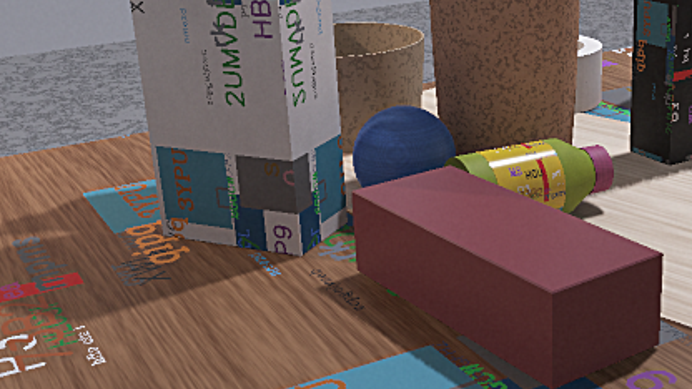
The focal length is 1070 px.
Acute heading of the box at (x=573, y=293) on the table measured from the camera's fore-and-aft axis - 29 deg
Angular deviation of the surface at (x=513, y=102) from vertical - 3 deg
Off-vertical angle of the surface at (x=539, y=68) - 2 deg
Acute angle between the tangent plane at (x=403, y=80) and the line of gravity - 5 deg
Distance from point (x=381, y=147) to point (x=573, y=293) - 23 cm
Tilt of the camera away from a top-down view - 70 deg
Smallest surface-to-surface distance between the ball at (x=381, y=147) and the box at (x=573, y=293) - 4 cm
